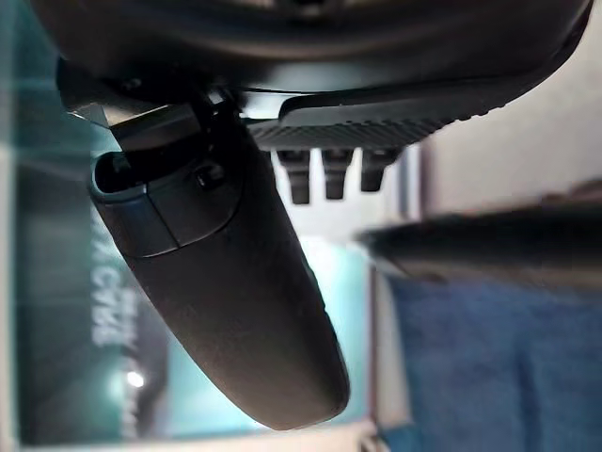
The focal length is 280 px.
Query: What's the camera's distance to pixel 226,78 in centimeters? Round it. Leave out the unit.
Result: 5
Query: Of pixel 315,376 and pixel 534,208, is the latter farther from the camera?
Result: Yes
Query: Which has the lower depth value, pixel 529,243 or pixel 375,93?
Result: pixel 375,93
Query: Pixel 294,387 is how far from the camera in centimeters? Round it. Leave out the unit.
Result: 7
